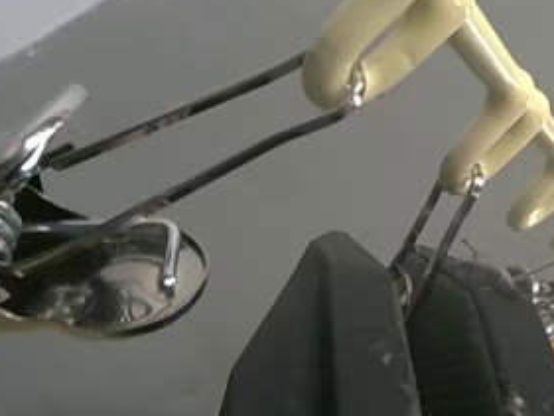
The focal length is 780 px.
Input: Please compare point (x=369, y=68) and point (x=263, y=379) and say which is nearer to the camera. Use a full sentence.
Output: Of point (x=369, y=68) and point (x=263, y=379), the one in front from the camera's view is point (x=263, y=379).
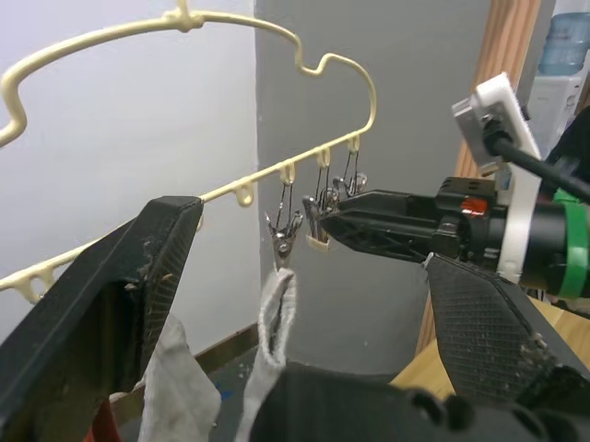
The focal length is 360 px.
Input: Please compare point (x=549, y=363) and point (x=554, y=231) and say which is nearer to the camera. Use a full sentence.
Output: Of point (x=549, y=363) and point (x=554, y=231), the one in front from the camera's view is point (x=549, y=363).
